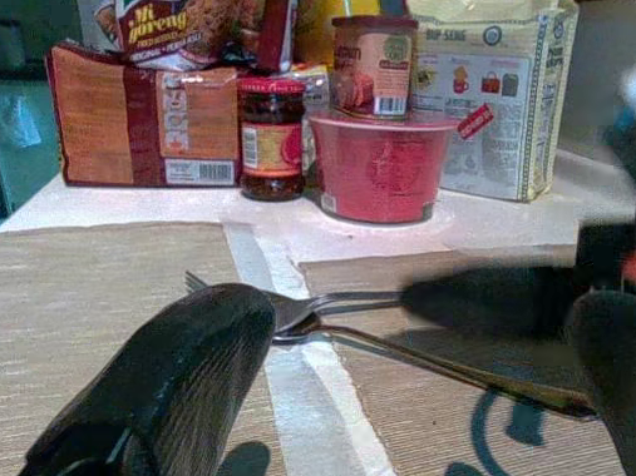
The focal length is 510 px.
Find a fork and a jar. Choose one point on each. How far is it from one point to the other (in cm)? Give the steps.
Fork: pixel (285, 315), depth: about 26.3 cm
Jar: pixel (274, 109), depth: about 43.5 cm
Gap across the image: about 16.5 cm
Depth gap = 43.5 - 26.3 = 17.2 cm
Distance = sqrt(gap across the image^2 + depth gap^2) = sqrt(16.5^2 + 17.2^2) = 23.8 cm
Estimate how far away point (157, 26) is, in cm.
43.5
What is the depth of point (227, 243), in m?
0.359
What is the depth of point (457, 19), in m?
0.474
